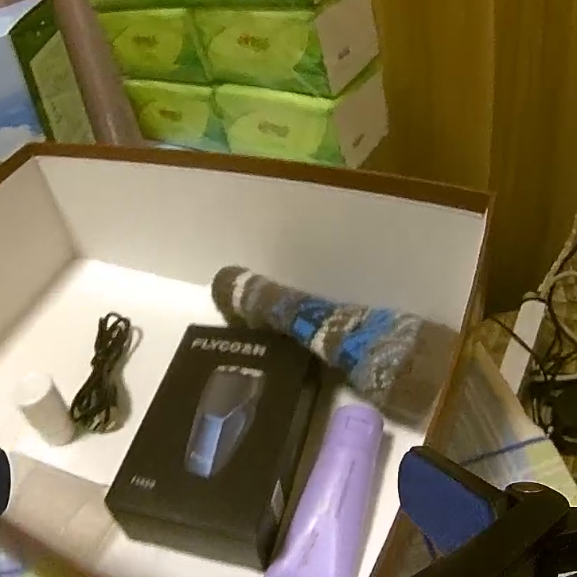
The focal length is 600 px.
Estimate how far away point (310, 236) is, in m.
0.363
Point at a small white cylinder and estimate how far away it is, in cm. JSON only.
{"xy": [40, 402], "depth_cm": 34.6}
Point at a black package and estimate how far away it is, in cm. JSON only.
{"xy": [204, 481], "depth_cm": 28.1}
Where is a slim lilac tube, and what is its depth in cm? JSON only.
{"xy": [314, 571], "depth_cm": 26.6}
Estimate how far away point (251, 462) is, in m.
0.284
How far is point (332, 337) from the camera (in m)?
0.311
